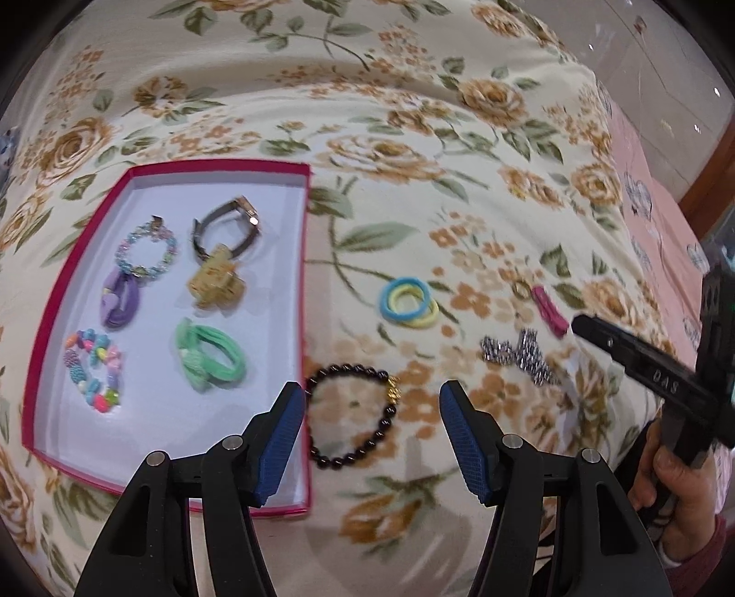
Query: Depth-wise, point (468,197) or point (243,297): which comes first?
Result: point (243,297)
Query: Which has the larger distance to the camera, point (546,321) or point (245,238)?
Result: point (546,321)
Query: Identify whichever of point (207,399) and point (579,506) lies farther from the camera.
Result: point (207,399)
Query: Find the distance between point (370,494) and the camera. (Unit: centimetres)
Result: about 13.3 centimeters
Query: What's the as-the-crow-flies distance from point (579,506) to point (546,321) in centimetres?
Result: about 22.8 centimeters
